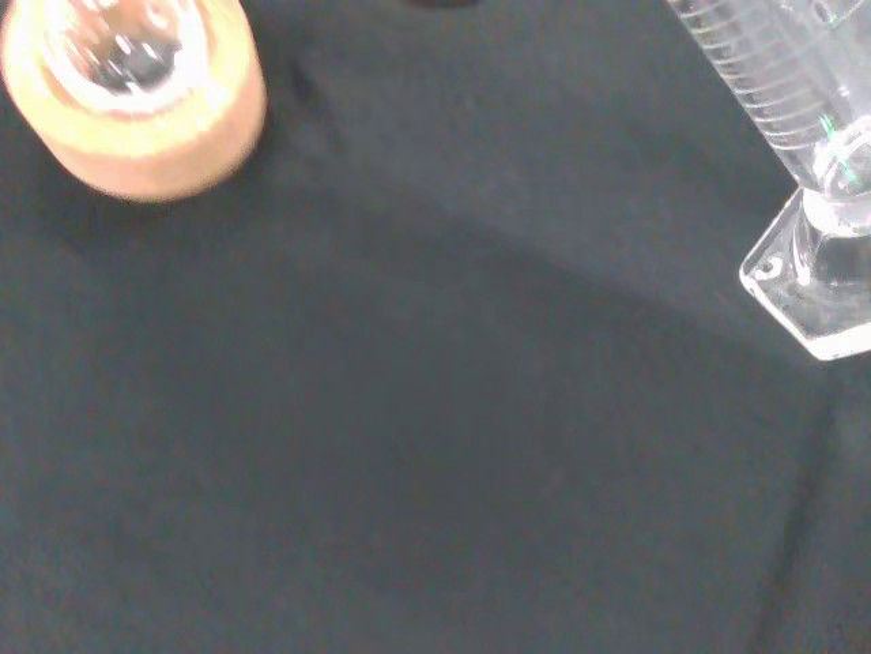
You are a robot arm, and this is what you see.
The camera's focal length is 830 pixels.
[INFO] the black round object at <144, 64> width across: 1.5 centimetres.
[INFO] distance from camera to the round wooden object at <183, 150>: 27.3 centimetres.
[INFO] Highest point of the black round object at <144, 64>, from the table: 3.2 centimetres.
